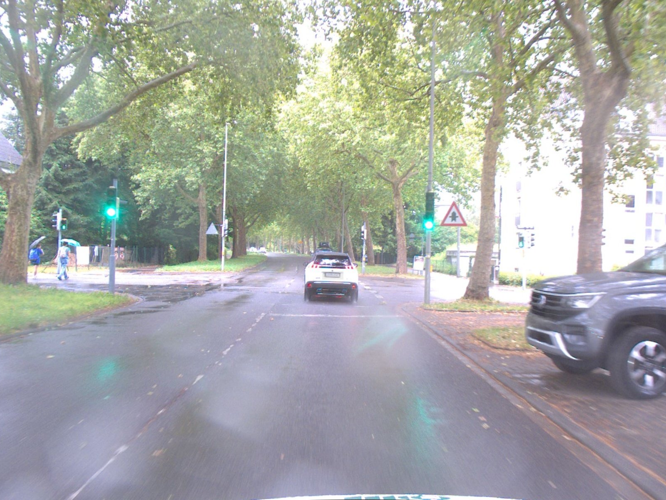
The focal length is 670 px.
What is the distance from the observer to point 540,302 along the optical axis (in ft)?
26.3

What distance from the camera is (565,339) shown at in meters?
7.49

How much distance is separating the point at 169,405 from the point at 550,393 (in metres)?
4.18

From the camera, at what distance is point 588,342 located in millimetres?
7307

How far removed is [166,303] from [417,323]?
26.7 feet

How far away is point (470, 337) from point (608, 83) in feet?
16.5

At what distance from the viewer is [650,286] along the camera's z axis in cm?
721

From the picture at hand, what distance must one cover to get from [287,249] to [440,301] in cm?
535

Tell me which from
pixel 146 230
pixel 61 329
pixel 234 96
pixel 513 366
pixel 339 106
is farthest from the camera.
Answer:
pixel 146 230

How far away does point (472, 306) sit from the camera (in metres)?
18.6

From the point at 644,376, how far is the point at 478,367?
2.53m

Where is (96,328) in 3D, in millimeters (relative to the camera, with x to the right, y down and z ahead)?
(-4577, 1450, 13274)

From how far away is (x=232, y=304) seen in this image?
62.9 ft

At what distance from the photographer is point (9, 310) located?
47.2 ft

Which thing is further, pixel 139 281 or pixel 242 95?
pixel 139 281

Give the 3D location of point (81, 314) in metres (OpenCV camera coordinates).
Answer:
(-5.63, 1.38, 15.38)

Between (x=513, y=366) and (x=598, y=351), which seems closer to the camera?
(x=598, y=351)

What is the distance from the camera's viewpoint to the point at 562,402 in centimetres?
692

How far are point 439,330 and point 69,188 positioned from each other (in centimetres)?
4401

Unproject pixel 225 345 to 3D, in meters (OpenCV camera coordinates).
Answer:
(-1.79, 1.52, 11.34)

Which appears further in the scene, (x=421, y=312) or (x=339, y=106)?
(x=339, y=106)

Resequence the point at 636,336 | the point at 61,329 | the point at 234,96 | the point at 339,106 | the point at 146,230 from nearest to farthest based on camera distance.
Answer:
the point at 636,336 → the point at 61,329 → the point at 234,96 → the point at 339,106 → the point at 146,230

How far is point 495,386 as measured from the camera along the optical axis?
26.0 feet
